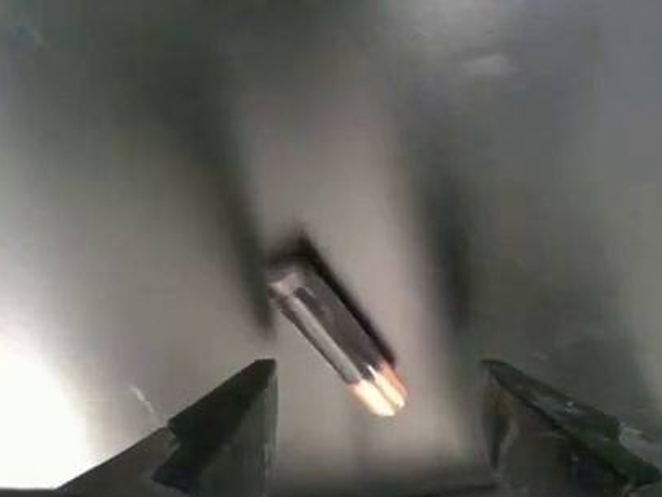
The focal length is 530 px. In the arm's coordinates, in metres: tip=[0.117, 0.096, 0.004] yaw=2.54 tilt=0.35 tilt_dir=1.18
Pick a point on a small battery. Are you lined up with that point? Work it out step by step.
Small battery: pixel (303, 293)
Where the gripper would land: (365, 347)
Error right in the image ≈ -0.014 m
Error up in the image ≈ 0.015 m
Image right, in the arm's axes = (cos(yaw), sin(yaw)) = (cos(2.54), sin(2.54)) = (-0.824, 0.566)
Image up, in the arm's axes = (-sin(yaw), cos(yaw)) = (-0.566, -0.824)
Move = error right * image right + error up * image up = -0.014 * (-0.824, 0.566) + 0.015 * (-0.566, -0.824) = (0.003, -0.020) m
New position = tip + move = (0.117, 0.096) + (0.003, -0.020) = (0.120, 0.076) m
Length of the move = sqrt(0.003^2 + (-0.020)^2) = 0.02022 m
Lined up (within 0.02 m)? 0.02022 >= 0.02, so no
